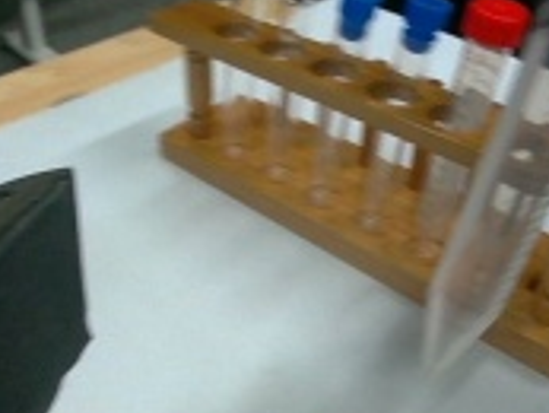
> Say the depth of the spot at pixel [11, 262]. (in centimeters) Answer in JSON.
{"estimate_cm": 7.8}
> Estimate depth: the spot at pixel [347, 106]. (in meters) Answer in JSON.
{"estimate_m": 0.284}
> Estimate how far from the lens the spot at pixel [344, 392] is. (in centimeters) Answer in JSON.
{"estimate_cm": 26.9}
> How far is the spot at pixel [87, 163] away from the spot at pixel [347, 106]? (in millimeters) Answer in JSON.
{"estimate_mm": 171}
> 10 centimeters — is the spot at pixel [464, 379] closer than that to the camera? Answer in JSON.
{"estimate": false}
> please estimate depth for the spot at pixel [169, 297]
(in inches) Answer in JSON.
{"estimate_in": 12.2}
